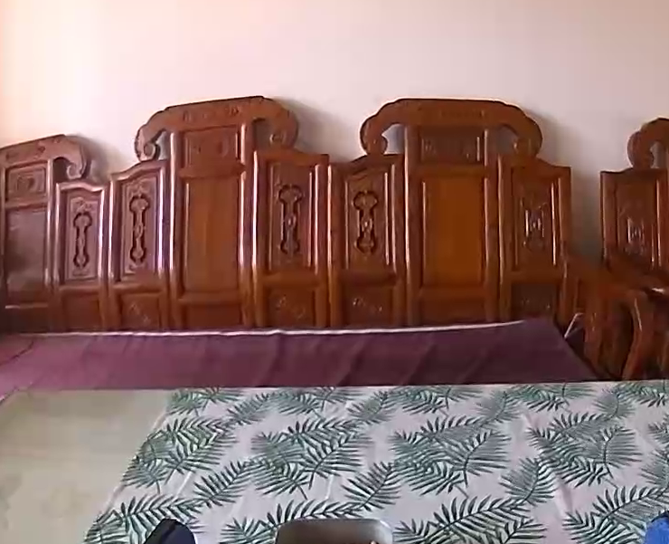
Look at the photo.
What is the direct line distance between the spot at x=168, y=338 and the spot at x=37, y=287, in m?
0.58
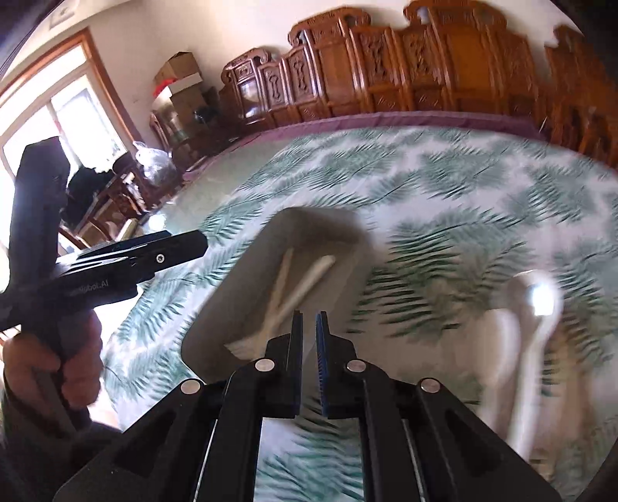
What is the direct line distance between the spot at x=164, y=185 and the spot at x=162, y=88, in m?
0.88
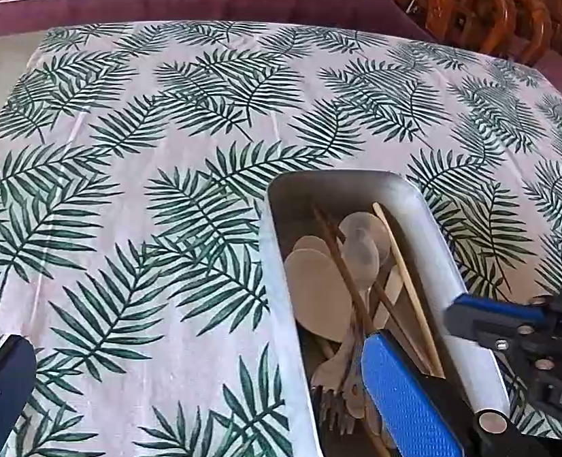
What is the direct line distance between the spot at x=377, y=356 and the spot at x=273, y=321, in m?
0.16
